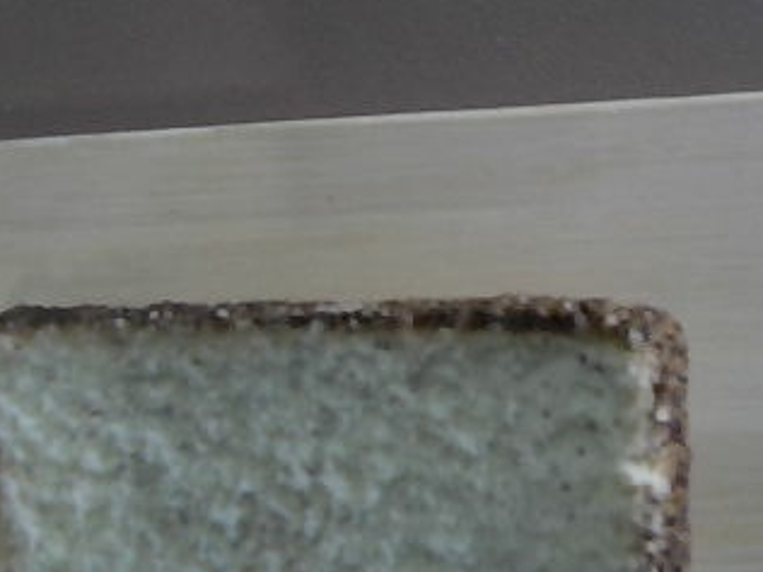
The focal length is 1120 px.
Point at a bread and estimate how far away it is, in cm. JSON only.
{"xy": [329, 539], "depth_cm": 13.5}
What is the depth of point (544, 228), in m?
0.183
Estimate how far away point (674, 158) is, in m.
0.182
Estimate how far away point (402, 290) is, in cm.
18.4
